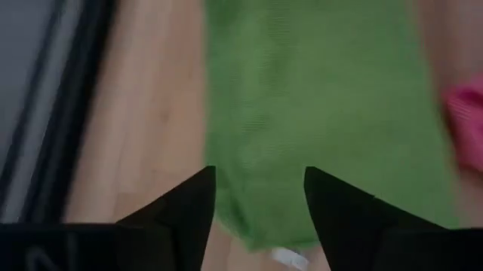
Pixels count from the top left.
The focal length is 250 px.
1. Name the horizontal direction in the image that the green towel at (321, 98) should be moved to align with the gripper.
left
2. To decrease the distance from the pink towel at (463, 98), which vertical direction in the image should the gripper take?
up
3. If the robot picked up the pink towel at (463, 98), which horizontal direction would it need to carry it to reach the green towel at (321, 98)?
left
4. Up or down: which image direction moves the gripper away from the green towel at (321, 98)?
down
